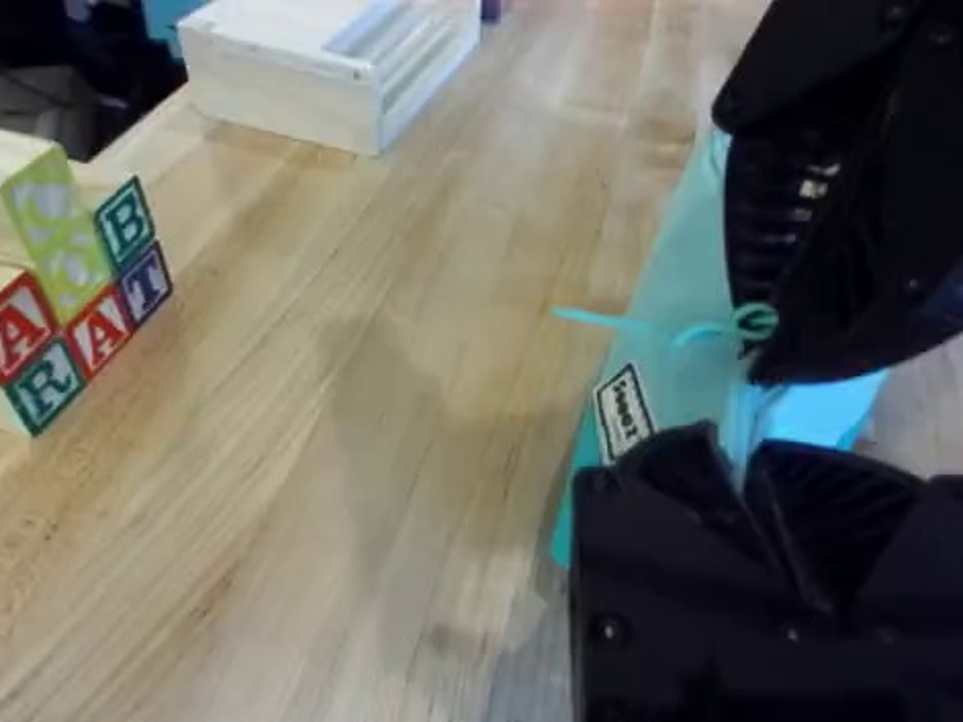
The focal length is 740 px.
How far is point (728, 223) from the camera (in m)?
0.204
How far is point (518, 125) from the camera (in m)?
0.471
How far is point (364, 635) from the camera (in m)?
0.237
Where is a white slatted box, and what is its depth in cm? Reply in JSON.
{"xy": [332, 60], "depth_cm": 38.9}
